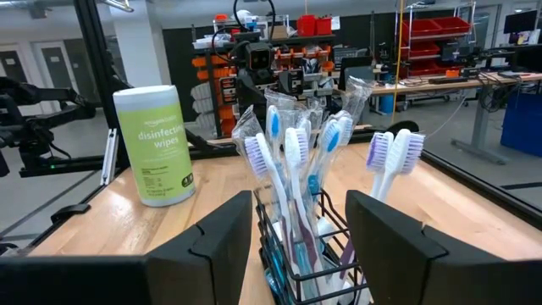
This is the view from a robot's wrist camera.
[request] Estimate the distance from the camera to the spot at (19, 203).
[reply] ~2.51 m.
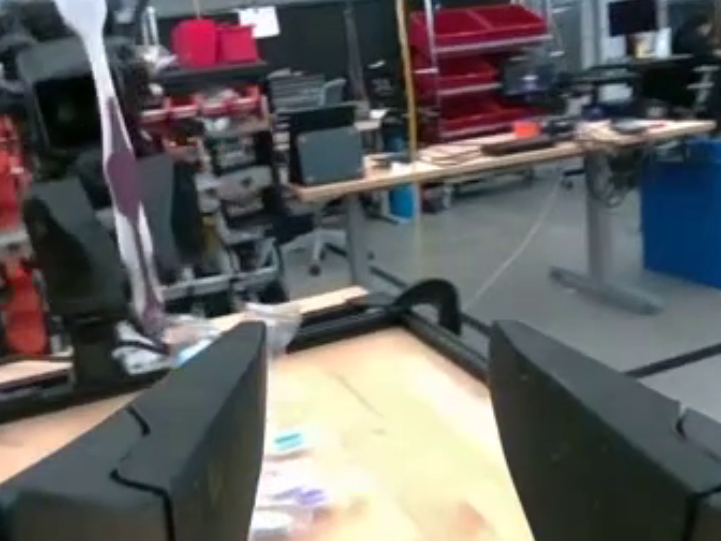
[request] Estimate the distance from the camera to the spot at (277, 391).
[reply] ~0.74 m.
